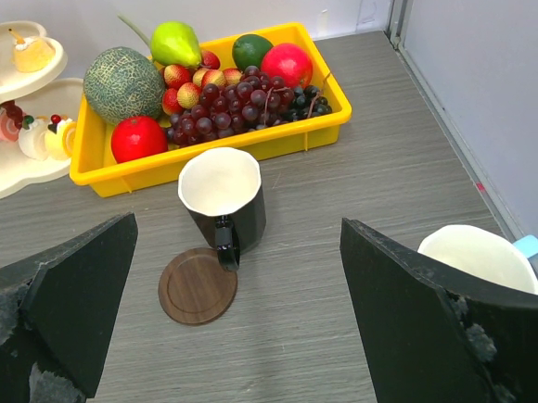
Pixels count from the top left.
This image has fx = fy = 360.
Prompt: To get the white mug at <470, 249> closer to the gripper, should someone slide it right or left in the camera image?
Response: Left.

Prompt: In image coordinates where y increases downward, which object has the smaller y value: the white mug at <470, 249> or the black mug at <219, 187>?
Response: The black mug.

Prompt: If the image were mirrored left-to-right, which side would the black mug at <219, 187> be on relative to the white mug at <470, 249>, left or right?
Response: Right.

